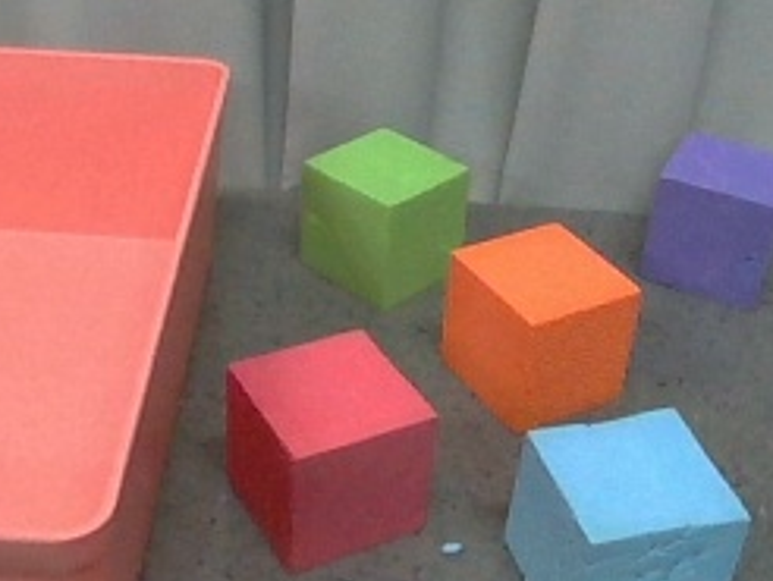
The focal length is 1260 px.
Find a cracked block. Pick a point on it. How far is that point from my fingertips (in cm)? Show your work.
Where the fingertips would meet: pixel (477, 538), depth ≈ 10.2 cm
Cracked block: pixel (626, 529), depth ≈ 42.4 cm
Ahead = object depth − fingertip depth = 42.4 − 10.2 = 32.2 cm
Right of the fingertips ≈ 8.3 cm
Down from the fingertips ≈ 5.6 cm
Distance = √(ahead² + right² + down²) = √(32.2² + 8.3² + 5.6²) = 33.7 cm
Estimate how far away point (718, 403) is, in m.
0.59
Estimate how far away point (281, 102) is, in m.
0.72
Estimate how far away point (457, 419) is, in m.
0.57
